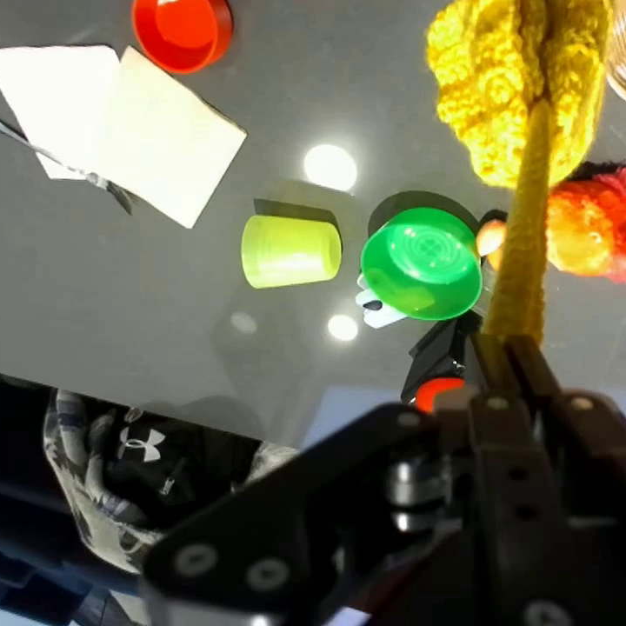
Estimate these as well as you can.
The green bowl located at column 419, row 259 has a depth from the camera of 65.0 centimeters.
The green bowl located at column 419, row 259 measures 11.5 centimeters across.
